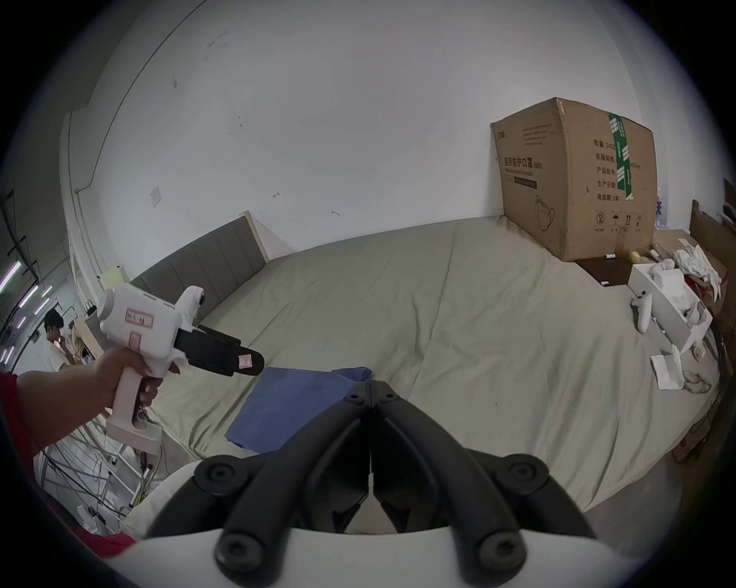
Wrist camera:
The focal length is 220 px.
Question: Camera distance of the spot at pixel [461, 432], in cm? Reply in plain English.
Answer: The spot at pixel [461, 432] appears at a camera distance of 24.3 cm.

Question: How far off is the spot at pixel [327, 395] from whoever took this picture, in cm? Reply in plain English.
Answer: From where the picture was taken, the spot at pixel [327, 395] is about 34.2 cm away.

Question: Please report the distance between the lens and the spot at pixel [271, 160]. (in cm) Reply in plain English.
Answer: The spot at pixel [271, 160] sits 104.0 cm from the camera.

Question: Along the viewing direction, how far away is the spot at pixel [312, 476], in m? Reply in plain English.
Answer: The range from the camera to the spot at pixel [312, 476] is 0.046 m.

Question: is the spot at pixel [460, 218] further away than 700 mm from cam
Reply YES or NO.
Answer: YES

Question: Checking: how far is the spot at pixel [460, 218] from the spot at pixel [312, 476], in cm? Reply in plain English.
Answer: The distance separating the spot at pixel [460, 218] and the spot at pixel [312, 476] is roughly 122.9 cm.

